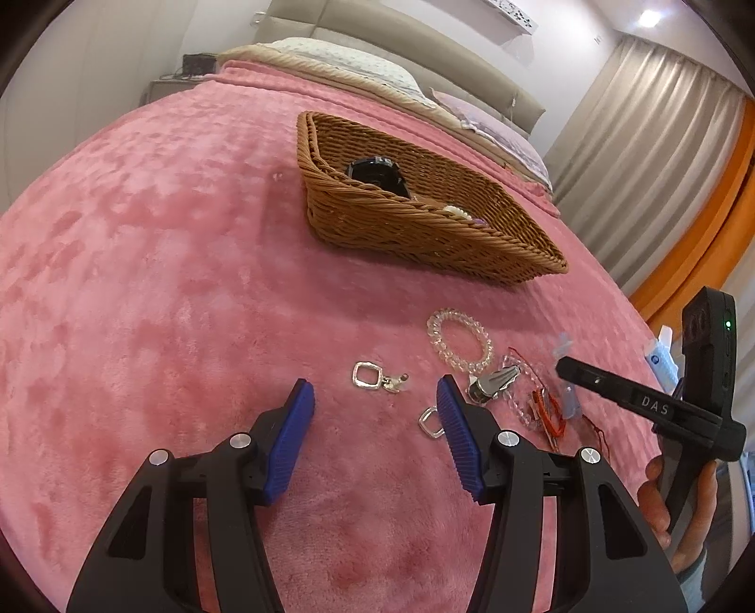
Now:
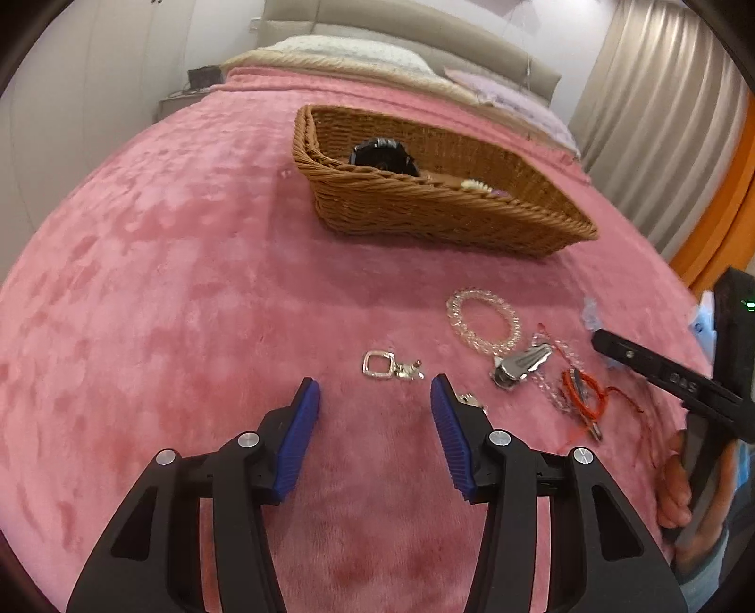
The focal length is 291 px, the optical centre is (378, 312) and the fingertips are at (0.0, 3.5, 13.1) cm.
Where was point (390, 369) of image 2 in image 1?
[378, 380]
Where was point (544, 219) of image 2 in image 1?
[521, 252]
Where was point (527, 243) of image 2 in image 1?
[501, 271]
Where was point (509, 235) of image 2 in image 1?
[485, 262]
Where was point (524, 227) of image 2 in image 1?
[501, 256]
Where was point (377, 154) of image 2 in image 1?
[372, 171]
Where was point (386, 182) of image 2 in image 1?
[387, 202]
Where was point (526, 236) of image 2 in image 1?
[501, 264]
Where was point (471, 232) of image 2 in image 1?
[451, 256]
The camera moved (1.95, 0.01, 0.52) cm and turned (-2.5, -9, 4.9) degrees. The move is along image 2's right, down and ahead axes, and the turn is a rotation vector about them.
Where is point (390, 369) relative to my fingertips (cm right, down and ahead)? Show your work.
In image 1: (378, 380)
Lens distortion: small
With the camera's turn undone = (378, 380) rotated by (2.5, 9, -4.9) degrees = (429, 365)
Parallax in x = 429 − 390 = 39 px
Pixels from centre = 429 − 378 = 51 px
Depth = (focal length × move right − pixels from centre × move ahead) / parallax = (291 × 1.95 − 51 × 0.52) / 39 = (567.45 − 26.52) / 39 = 540.93 / 39 = 13.9 cm
Right of the camera = (x − centre x) × depth / focal length = (390 − 378) × 13.9 / 291 = 0.6 cm
Down from the camera = (y − centre y) × depth / focal length = (369 − 312) × 13.9 / 291 = 2.7 cm
From the fingertips = (right, down, depth) − fingertips = (0.6, 2.7, 13.9) − (0.0, 3.5, 13.1) = (0.6, -0.8, 0.8) cm
Would the fingertips close on that exact spot? maybe
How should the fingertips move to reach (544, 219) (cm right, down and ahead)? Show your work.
In image 1: (521, 252)
Lens distortion: too large to triangulate
Depth by eye ≈ 18.9 cm
Right of the camera ≈ 12.8 cm
Down from the camera ≈ -7.1 cm
From the fingertips = (right, down, depth) − fingertips = (12.8, -7.1, 18.9) − (0.0, 3.5, 13.1) = (12.8, -10.6, 5.8) cm
Would the fingertips close on that exact spot? no
